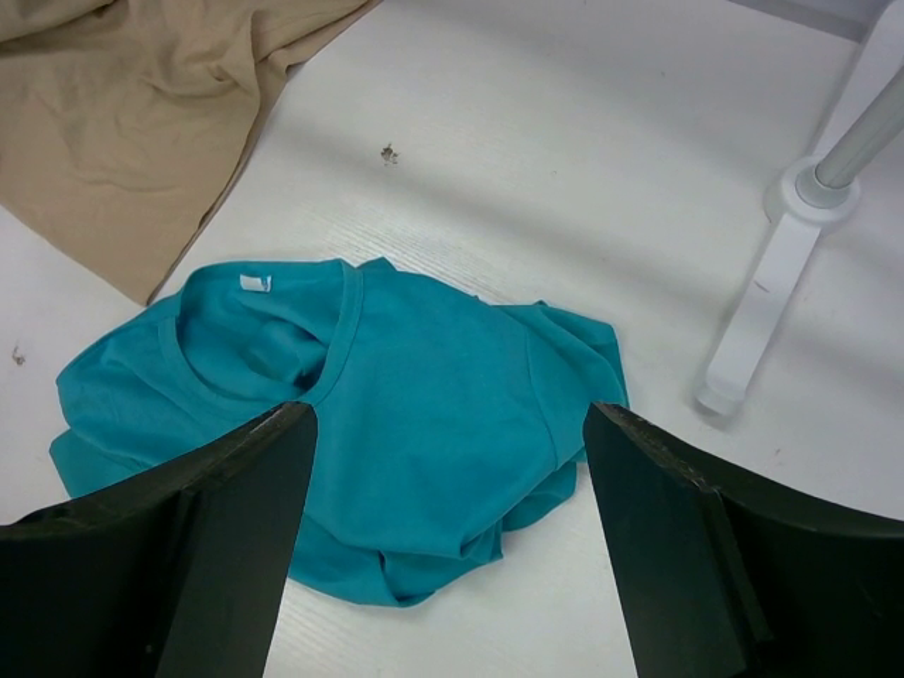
Q1. whats the distance gripper tips -> the t-shirt seen at x=449, y=399
Give it in millimetres. No need to be exact. Format: JSON
A1. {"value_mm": 214}

